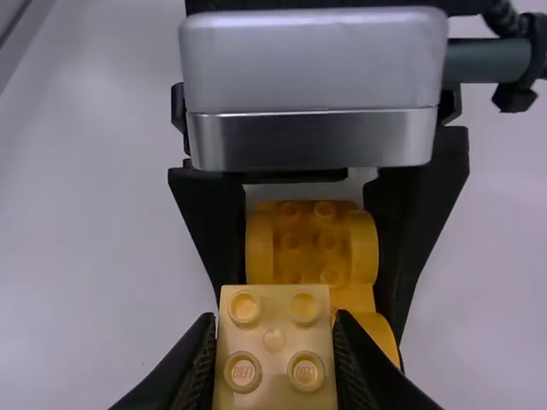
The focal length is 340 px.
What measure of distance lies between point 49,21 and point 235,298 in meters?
0.33

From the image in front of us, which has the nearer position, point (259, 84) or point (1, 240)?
point (259, 84)

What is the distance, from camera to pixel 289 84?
0.158ft

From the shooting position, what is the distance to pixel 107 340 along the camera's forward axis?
15.2 cm

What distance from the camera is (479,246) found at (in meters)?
0.17

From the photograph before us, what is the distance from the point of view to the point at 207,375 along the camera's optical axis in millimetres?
78

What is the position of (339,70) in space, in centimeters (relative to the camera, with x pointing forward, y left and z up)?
(4.8, -0.9, 2.0)

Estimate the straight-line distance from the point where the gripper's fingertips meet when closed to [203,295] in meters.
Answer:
0.07

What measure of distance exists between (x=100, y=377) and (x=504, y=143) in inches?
9.82

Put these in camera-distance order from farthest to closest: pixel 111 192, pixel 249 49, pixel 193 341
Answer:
pixel 111 192, pixel 193 341, pixel 249 49

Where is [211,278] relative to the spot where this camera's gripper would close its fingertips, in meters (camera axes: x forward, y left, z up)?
(0.026, 0.023, 0.010)

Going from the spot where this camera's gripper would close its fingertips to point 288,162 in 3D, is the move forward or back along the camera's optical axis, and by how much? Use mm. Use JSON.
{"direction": "back", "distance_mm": 41}

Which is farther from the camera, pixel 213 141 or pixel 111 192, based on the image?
pixel 111 192

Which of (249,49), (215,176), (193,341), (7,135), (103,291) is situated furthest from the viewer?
(7,135)

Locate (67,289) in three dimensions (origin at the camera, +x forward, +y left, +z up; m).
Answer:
(0.164, 0.102, -0.040)

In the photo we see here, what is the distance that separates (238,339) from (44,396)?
11.3 centimetres

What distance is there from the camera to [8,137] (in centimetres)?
22.0

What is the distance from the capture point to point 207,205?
0.11m

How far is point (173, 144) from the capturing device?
21.1 centimetres

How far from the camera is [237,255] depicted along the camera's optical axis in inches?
4.67

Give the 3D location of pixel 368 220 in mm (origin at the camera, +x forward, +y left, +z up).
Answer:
(128, -36, -4)

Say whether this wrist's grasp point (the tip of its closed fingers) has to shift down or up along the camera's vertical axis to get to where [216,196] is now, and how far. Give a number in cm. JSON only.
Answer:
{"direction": "up", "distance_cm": 3.9}

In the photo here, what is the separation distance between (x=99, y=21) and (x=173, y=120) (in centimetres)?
24.3

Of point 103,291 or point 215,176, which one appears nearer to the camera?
point 215,176

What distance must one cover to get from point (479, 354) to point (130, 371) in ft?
0.49

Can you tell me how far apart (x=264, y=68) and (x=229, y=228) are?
0.07 m

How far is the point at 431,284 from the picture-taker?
159mm
